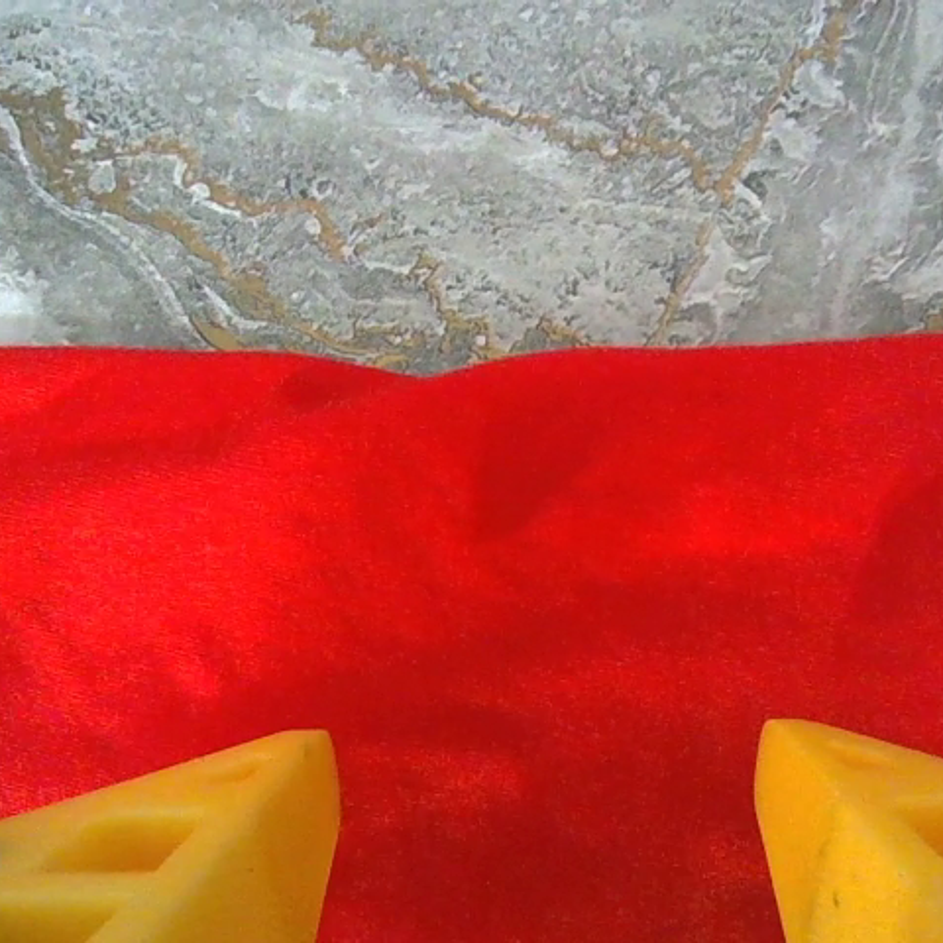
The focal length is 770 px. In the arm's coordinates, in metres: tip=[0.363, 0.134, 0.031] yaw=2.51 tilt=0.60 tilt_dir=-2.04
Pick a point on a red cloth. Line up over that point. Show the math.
Red cloth: at (543, 580)
Where the gripper would land: (555, 745)
Error right in the picture ~ 0.000 m
Error up in the picture ~ 0.022 m
Picture right, in the arm's axes = (cos(yaw), sin(yaw)) = (cos(2.51), sin(2.51)) = (-0.807, 0.590)
Picture up, in the arm's axes = (-sin(yaw), cos(yaw)) = (-0.590, -0.807)
Move = error right * picture right + error up * picture up = 0.000 * (-0.807, 0.590) + 0.022 * (-0.590, -0.807) = (-0.013, -0.018) m
New position = tip + move = (0.363, 0.134) + (-0.013, -0.018) = (0.350, 0.116) m
Distance to move = sqrt((-0.013)**2 + (-0.018)**2) = 0.022 m
Lined up before moving (within 0.02 m)? 0.022 >= 0.02, so no
